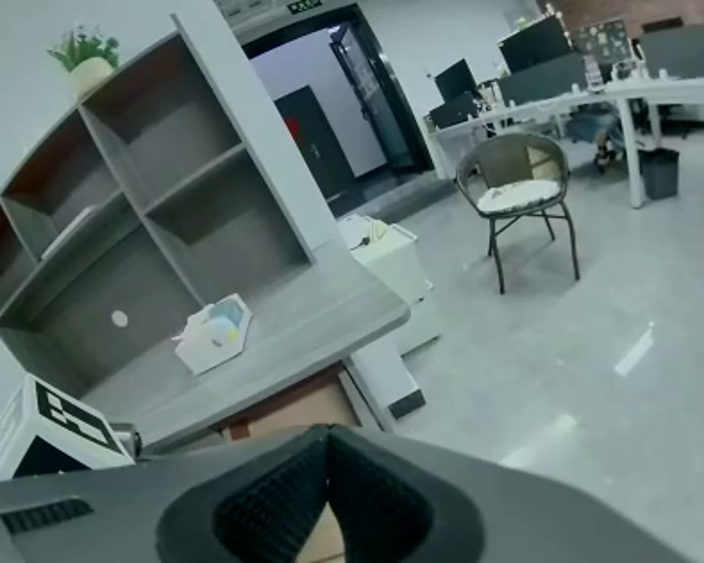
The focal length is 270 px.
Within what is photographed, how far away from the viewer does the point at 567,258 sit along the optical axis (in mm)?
1234

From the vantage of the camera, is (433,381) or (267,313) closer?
(267,313)

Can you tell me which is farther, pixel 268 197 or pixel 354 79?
pixel 354 79

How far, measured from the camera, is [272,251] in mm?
633

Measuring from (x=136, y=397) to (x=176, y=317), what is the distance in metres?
0.290

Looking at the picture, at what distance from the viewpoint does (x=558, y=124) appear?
6.364 feet

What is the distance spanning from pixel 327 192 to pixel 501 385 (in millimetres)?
3662

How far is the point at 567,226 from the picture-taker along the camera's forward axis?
1452 millimetres

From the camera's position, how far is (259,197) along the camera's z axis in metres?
0.589

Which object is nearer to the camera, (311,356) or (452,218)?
(311,356)

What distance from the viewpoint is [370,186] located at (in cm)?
370.3

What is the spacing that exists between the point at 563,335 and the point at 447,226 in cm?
154.1

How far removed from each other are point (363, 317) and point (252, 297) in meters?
0.335

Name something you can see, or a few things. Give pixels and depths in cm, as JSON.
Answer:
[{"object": "chair", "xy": [524, 183], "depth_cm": 124.7}]

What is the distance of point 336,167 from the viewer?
12.578 ft

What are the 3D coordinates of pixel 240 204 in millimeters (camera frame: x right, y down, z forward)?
(-257, -182, 586)

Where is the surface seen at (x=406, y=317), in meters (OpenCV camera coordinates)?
(0.055, 0.035, 0.266)

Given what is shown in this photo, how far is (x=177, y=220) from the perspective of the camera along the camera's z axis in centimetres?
54.8
